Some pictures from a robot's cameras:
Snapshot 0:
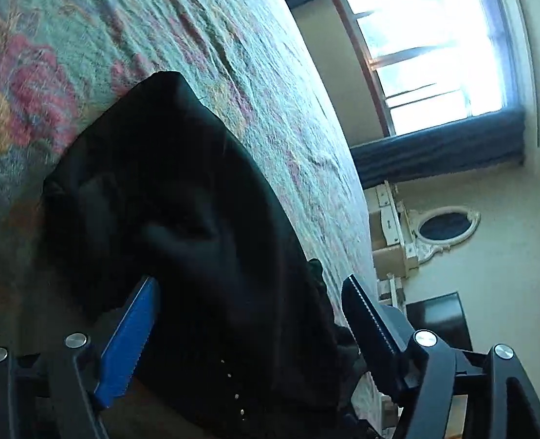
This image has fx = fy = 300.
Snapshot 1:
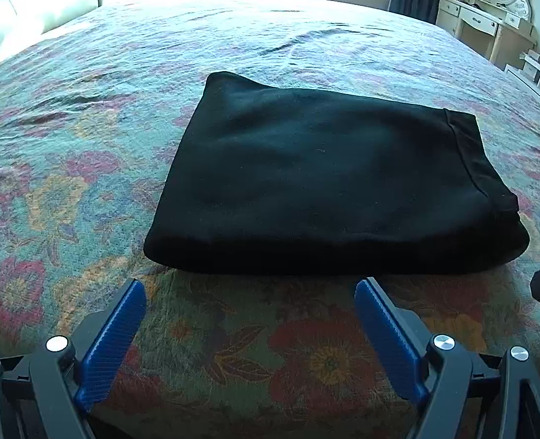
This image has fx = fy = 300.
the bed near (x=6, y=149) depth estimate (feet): 1
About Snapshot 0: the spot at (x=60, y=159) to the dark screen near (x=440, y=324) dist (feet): 9
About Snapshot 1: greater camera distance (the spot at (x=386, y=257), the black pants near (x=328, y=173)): black pants near (x=328, y=173)
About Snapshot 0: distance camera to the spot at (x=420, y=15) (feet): 8
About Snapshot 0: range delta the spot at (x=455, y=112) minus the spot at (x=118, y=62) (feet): 10
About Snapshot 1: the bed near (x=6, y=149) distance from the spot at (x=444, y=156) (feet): 2
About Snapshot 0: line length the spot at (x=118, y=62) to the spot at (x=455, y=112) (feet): 13
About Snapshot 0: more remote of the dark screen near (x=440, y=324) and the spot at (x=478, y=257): spot at (x=478, y=257)
